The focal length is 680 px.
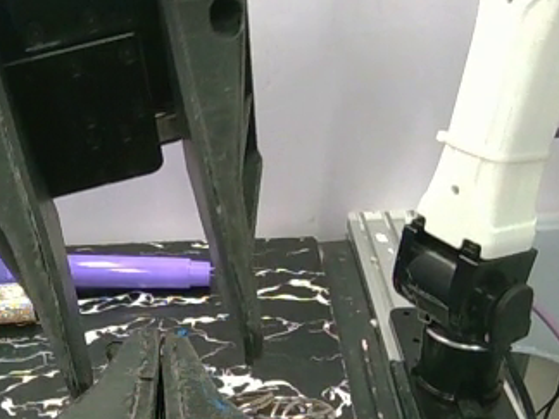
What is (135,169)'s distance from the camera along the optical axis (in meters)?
0.181

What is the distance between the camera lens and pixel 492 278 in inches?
18.76

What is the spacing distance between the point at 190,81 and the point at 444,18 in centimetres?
61.1

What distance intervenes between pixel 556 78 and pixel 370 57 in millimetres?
316

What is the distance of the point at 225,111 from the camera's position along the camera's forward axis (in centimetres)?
16.1

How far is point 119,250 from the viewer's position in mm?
761

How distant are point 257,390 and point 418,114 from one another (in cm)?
36.7

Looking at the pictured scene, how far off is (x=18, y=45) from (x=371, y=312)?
554 mm

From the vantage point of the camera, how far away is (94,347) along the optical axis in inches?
23.74

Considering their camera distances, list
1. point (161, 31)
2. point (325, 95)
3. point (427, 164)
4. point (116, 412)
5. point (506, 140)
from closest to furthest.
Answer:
point (116, 412) → point (161, 31) → point (506, 140) → point (325, 95) → point (427, 164)

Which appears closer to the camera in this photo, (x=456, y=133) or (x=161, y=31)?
(x=161, y=31)

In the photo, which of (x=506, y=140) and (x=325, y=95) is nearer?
(x=506, y=140)

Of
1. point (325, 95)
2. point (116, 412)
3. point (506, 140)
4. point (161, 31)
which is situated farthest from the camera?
point (325, 95)

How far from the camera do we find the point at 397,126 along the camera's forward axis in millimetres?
775

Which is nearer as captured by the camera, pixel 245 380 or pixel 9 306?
pixel 245 380

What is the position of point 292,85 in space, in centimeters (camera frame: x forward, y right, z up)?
(73.6, 1.1, 13.0)

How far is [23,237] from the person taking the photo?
150mm

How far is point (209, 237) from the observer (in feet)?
0.554

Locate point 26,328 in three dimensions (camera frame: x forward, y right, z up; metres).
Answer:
(0.624, -0.245, -0.115)

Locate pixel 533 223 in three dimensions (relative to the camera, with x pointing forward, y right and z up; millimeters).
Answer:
(478, 165, -10)

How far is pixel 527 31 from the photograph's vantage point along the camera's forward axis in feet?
1.380

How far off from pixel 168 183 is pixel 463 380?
0.384 meters

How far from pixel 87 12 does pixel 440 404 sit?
1.499ft
